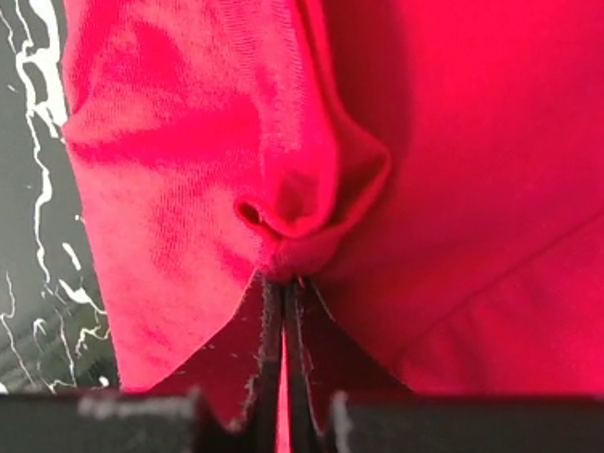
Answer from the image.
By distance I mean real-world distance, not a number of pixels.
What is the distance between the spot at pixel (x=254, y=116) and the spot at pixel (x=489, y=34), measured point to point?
5.2 centimeters.
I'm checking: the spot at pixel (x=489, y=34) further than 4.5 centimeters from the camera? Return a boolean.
True
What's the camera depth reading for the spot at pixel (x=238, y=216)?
14.0 centimeters.
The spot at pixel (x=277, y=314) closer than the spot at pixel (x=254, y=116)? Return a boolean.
True
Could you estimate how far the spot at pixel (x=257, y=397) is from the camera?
7.6 centimeters.
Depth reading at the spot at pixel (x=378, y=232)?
12.8 centimeters.
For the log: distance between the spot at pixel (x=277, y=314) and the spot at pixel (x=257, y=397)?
3.7 centimeters.
